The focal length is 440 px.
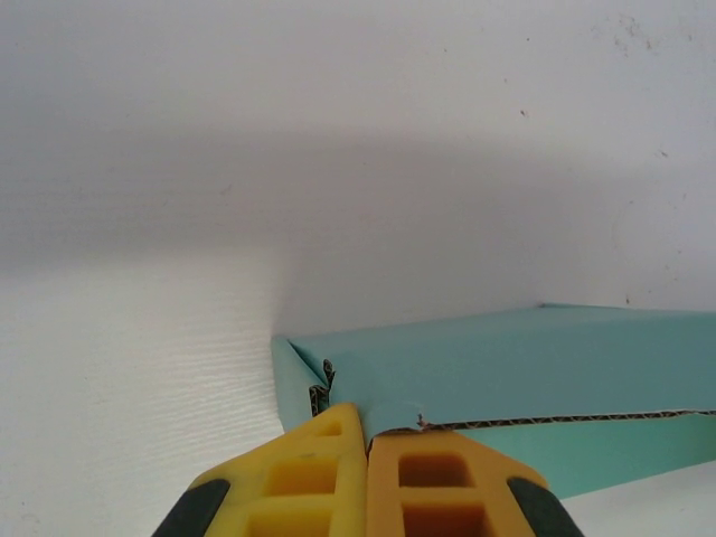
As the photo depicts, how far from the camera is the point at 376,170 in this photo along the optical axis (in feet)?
0.73

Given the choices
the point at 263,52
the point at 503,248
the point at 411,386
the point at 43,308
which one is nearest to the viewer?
the point at 411,386

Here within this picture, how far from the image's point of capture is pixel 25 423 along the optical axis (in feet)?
0.58

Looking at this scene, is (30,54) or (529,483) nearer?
(529,483)

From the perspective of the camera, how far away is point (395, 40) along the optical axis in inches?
8.93

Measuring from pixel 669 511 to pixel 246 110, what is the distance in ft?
1.05

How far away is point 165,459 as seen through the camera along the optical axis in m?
0.19

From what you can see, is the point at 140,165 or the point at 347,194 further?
the point at 347,194

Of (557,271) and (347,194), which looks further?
(557,271)

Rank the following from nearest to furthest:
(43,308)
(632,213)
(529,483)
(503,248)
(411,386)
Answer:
1. (529,483)
2. (411,386)
3. (43,308)
4. (503,248)
5. (632,213)

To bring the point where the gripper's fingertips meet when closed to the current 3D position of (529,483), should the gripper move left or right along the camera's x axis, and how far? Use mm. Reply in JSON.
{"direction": "right", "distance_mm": 23}

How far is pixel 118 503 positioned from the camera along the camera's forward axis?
184mm

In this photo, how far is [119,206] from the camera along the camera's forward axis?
7.46 inches

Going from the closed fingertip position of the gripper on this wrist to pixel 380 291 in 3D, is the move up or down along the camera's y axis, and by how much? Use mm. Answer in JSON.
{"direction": "up", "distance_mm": 23}

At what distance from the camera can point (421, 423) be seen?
0.08 meters

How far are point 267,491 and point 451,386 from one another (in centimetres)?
4.2

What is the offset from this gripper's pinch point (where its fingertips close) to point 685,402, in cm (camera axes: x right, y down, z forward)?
(7.4, -0.4, 0.6)

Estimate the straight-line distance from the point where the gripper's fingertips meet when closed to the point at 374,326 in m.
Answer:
0.13

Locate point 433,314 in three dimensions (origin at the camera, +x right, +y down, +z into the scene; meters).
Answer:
(0.041, 0.024, 0.227)

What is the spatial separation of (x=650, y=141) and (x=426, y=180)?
0.508 feet

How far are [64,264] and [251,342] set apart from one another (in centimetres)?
8.5

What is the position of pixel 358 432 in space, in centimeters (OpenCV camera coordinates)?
(0.1, 2.9, 7.8)

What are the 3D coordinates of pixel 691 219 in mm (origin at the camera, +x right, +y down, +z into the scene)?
(214, -31, 275)

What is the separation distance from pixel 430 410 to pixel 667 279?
25.8 cm

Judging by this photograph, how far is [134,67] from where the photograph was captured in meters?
0.19

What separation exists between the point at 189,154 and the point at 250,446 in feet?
0.45

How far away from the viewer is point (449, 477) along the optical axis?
0.07m
